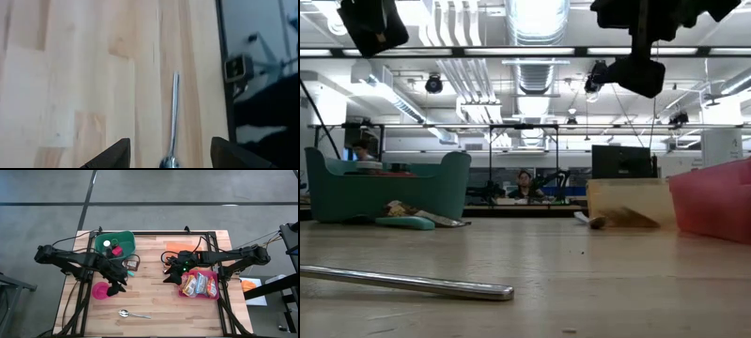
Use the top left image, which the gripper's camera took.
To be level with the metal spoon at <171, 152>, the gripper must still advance 19.5 cm.
